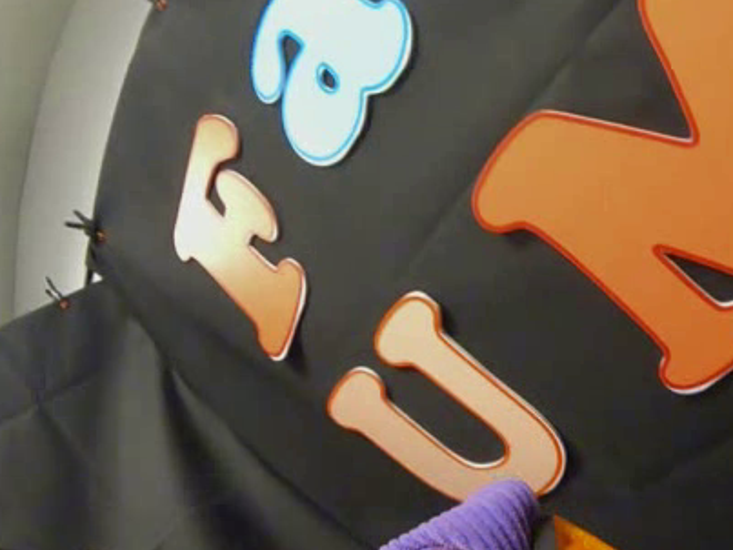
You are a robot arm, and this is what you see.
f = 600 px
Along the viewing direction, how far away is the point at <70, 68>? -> 1292 millimeters.
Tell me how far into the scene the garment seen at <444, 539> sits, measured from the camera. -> 123 millimeters.
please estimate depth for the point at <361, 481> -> 891 millimeters.
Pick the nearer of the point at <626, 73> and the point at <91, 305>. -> The point at <626, 73>.
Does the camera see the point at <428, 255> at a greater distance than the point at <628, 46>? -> Yes.
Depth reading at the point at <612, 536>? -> 607 millimeters.
